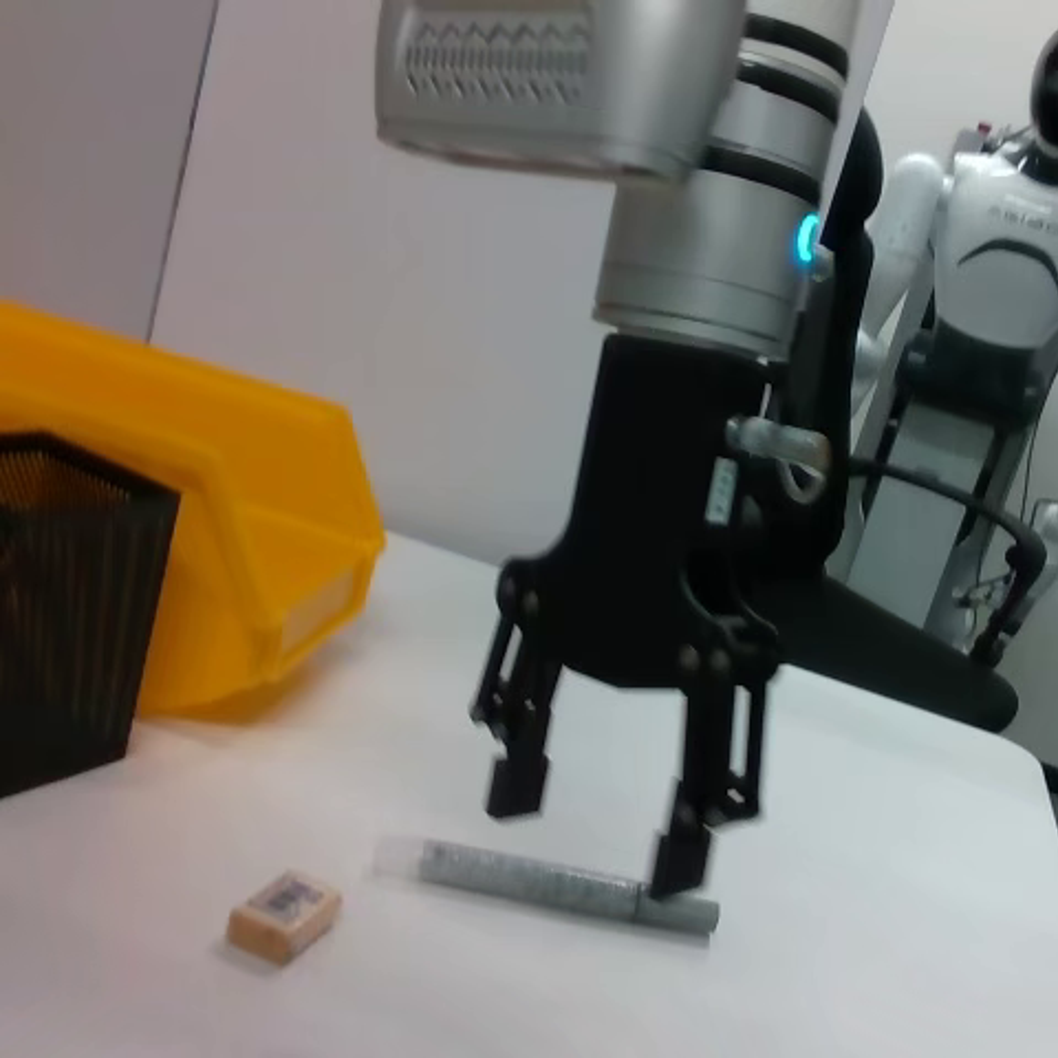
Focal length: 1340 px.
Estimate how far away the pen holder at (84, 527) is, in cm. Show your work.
Real size: about 11.6 cm
Edges: (90, 455), (90, 768)
Apparent size = 768 - 455 = 313 px
Depth = focal length * real size / apparent size = 1340 * 11.6 / 313 = 49.7 cm
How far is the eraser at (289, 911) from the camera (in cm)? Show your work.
Real size: about 3.2 cm
Edges: (244, 949), (324, 884)
Apparent size = sqrt((324 - 244)^2 + (949 - 884)^2) = 103 px
Depth = focal length * real size / apparent size = 1340 * 3.2 / 103 = 41.6 cm
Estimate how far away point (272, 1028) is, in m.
0.40
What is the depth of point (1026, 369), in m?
2.47
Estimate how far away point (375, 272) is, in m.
0.88
